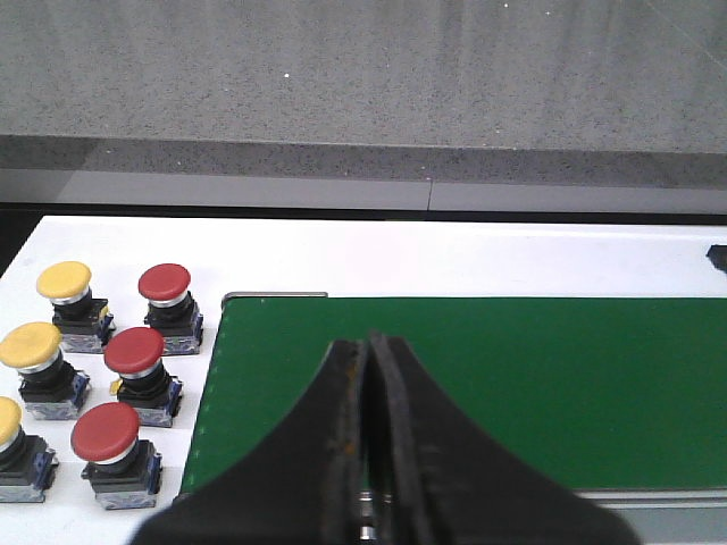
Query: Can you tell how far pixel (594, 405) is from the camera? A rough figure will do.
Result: Pixel (594, 405) sits about 358 mm away.
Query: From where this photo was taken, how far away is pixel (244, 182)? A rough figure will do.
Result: Close to 582 mm.
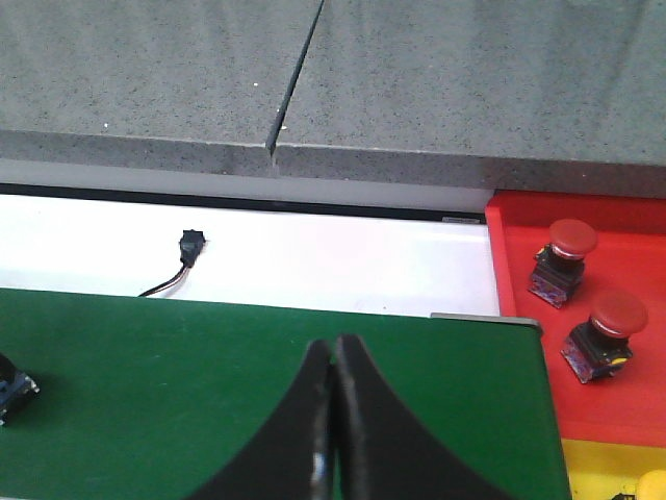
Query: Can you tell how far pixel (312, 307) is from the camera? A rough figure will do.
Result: Pixel (312, 307) sits about 471 mm away.
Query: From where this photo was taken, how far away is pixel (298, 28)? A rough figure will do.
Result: Close to 668 mm.
